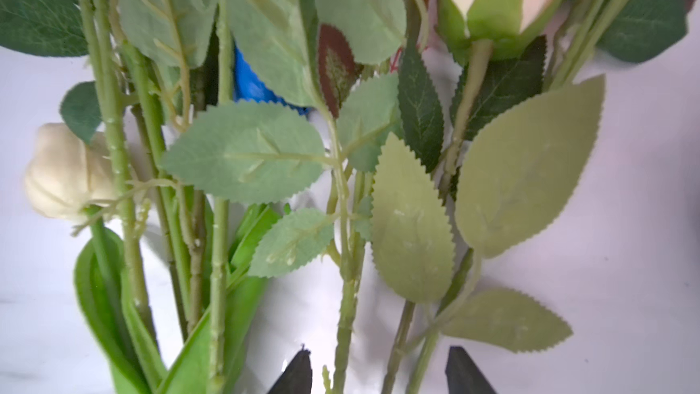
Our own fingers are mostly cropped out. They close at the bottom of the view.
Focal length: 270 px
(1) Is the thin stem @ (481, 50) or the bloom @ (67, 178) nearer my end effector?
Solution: The thin stem
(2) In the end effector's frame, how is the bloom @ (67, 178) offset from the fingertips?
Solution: 12.5 cm to the left, 5.2 cm up, 3.9 cm forward
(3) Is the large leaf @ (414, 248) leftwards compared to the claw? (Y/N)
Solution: N
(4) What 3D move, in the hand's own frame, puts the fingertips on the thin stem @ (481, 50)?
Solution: 3.3 cm to the right, 9.4 cm up, 3.8 cm forward
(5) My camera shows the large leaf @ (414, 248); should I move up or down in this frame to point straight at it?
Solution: Up
